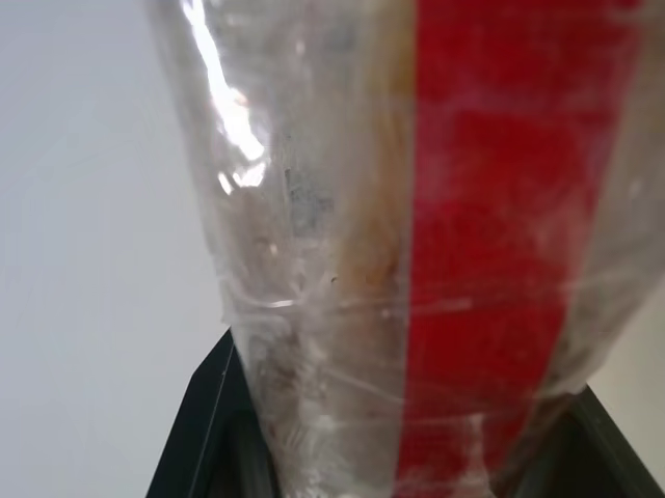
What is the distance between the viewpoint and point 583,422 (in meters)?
0.068

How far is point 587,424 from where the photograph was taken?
68mm

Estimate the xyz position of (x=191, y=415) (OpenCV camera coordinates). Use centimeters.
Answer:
(-2.2, 2.6, 6.4)

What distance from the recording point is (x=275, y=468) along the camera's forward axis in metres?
0.068

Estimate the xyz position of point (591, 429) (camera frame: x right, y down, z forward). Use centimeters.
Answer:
(4.3, 3.0, 6.7)

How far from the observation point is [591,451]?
6.5 cm

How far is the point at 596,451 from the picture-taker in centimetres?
6.5

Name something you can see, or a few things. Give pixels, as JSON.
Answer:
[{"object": "bottle", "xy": [416, 260]}]

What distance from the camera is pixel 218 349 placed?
0.070 m

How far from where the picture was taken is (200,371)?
6.8 centimetres

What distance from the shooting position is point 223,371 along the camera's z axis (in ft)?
0.223
